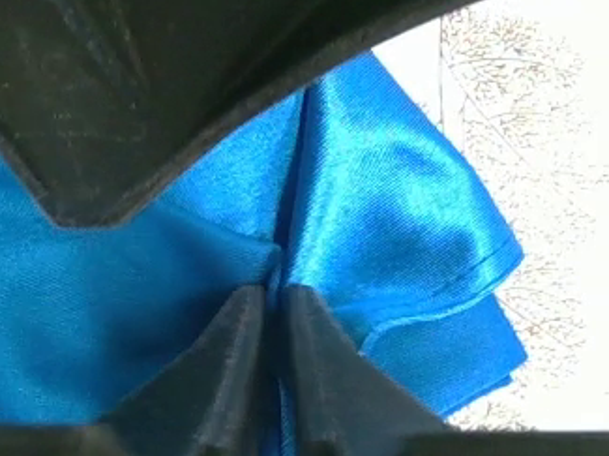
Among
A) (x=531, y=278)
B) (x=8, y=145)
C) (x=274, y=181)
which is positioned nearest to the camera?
(x=8, y=145)

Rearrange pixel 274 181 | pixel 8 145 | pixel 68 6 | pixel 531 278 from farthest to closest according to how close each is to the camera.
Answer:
1. pixel 531 278
2. pixel 274 181
3. pixel 8 145
4. pixel 68 6

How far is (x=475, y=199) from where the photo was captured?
6.22 inches

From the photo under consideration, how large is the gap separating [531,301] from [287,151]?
6.8cm

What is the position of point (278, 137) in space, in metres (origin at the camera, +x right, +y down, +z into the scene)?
(-0.006, -0.019, 0.152)

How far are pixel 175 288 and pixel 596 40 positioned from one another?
0.378 feet

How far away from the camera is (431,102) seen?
16.8 cm

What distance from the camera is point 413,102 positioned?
0.160 meters

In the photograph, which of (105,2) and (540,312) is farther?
(540,312)

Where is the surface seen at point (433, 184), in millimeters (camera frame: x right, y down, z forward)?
(27, -9, 156)

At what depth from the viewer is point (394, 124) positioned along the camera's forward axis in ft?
0.506

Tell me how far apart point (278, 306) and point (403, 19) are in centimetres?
8.4

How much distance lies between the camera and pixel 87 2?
7.8 cm

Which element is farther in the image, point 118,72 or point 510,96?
point 510,96

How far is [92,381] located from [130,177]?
2.21 inches

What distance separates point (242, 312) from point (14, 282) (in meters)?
0.049

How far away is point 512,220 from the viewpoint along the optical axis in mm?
172

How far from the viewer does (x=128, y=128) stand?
0.323 ft

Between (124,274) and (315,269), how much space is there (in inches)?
1.52

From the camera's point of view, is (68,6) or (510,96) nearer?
(68,6)

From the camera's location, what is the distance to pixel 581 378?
0.580ft

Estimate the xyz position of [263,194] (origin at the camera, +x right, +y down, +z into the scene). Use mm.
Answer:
(-9, -7, 152)

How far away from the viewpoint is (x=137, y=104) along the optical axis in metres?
0.094
